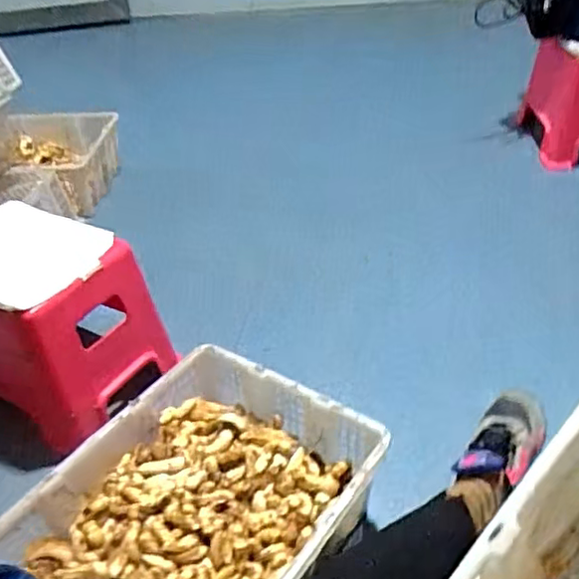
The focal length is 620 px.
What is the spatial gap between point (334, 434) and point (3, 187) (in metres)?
0.994

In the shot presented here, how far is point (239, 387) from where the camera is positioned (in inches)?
37.46

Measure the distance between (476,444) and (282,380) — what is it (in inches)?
11.37

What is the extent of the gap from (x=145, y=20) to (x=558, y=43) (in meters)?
1.560

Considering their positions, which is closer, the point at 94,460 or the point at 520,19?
the point at 94,460

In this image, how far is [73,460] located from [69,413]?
0.831ft

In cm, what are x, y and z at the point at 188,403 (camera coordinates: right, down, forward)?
(-15.8, 18.1, 95.2)

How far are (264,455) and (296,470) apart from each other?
0.053 m

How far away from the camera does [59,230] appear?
1.013m

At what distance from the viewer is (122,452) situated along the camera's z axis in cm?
86.9

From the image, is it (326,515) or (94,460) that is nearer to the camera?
(326,515)

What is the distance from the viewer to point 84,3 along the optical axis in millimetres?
2491

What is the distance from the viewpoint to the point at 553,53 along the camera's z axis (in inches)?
66.34

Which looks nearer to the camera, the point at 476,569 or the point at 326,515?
the point at 476,569

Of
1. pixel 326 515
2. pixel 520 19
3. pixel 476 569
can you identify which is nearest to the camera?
pixel 476 569

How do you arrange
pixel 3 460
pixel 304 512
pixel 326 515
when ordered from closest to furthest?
pixel 326 515
pixel 304 512
pixel 3 460

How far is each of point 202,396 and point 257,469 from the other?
0.514 ft

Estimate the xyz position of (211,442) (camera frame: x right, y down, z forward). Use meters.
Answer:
(-0.118, 0.232, 0.910)

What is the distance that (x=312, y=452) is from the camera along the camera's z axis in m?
0.912

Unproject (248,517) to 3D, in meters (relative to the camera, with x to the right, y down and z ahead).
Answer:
(-0.057, 0.315, 0.824)

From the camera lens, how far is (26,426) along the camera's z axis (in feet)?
3.589

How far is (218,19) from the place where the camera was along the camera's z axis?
2.185m

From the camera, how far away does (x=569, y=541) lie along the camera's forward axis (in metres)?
0.580
